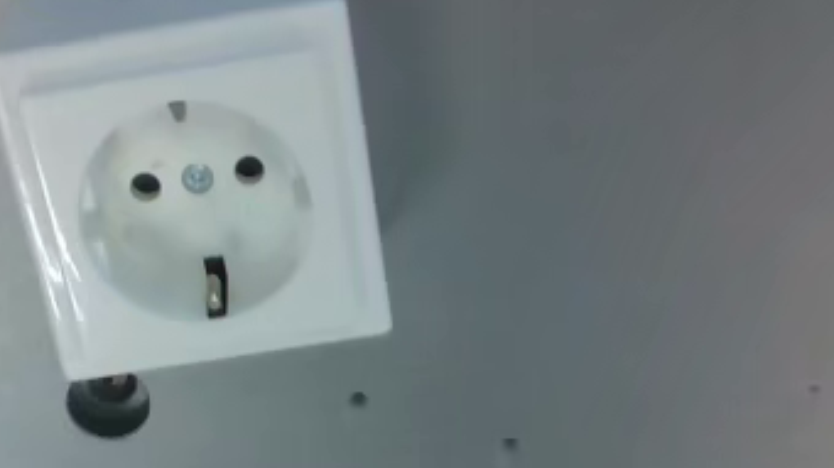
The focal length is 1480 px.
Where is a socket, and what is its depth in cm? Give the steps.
Position in the image: (175, 99)
Edges: (18, 186), (365, 133)
Span in pixels = sqrt((365 - 18)^2 + (186 - 133)^2) = 351 px
Actual span: about 5.9 cm
Depth = focal length * actual span / span in pixels = 1480 * 5.9 / 351 = 24.9 cm
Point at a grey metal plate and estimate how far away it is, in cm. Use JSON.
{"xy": [700, 69], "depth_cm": 29.1}
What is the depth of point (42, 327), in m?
0.32
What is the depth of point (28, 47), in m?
0.24
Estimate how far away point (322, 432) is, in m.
0.33
